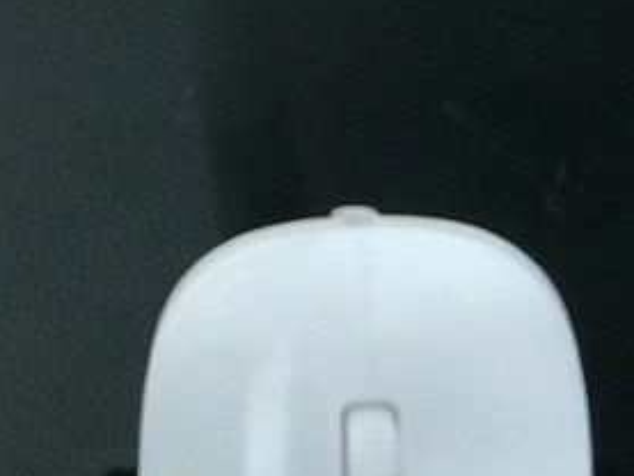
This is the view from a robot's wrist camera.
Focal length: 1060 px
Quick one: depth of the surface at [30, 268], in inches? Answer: 6.8 inches
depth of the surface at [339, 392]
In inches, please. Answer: 5.4 inches
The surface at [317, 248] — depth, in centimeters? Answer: 13.6 centimeters
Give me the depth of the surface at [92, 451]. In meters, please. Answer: 0.183 meters
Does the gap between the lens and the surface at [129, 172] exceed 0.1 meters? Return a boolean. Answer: true
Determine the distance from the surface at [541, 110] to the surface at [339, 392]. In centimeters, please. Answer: 6.0 centimeters
